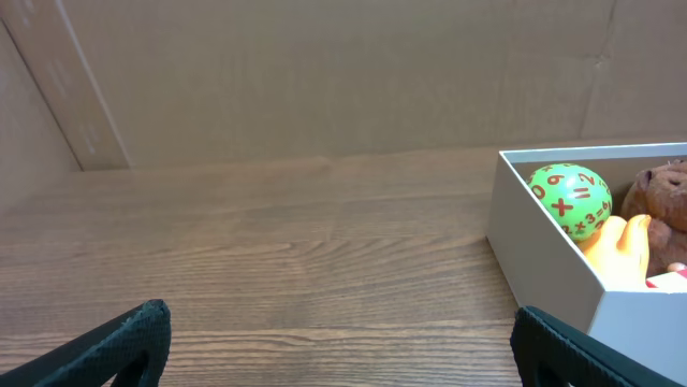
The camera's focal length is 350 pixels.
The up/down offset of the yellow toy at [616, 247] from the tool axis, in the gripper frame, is 8.0 cm down.
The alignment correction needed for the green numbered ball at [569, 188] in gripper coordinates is 17.3 cm to the right and 4.0 cm down.
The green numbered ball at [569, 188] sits 24.6 cm from the gripper's fingertips.
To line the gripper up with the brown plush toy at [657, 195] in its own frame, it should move 25.0 cm to the right and 4.9 cm down.
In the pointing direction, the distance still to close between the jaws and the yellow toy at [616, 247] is 14.9 cm.
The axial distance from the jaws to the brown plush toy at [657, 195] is 17.7 cm.
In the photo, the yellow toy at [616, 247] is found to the right of the gripper.
